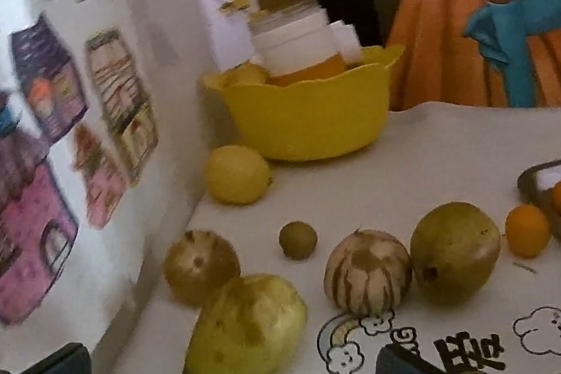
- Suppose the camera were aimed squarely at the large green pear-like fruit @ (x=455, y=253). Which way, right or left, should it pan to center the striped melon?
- left
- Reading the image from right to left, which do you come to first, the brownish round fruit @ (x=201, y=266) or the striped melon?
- the striped melon
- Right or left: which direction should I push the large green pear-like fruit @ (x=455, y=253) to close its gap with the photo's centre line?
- left
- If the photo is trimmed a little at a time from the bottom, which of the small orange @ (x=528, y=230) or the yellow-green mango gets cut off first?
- the yellow-green mango
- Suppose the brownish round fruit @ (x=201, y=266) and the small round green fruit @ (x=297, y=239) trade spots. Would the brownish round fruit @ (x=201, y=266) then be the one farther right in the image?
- yes
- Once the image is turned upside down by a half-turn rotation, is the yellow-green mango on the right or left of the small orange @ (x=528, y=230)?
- right
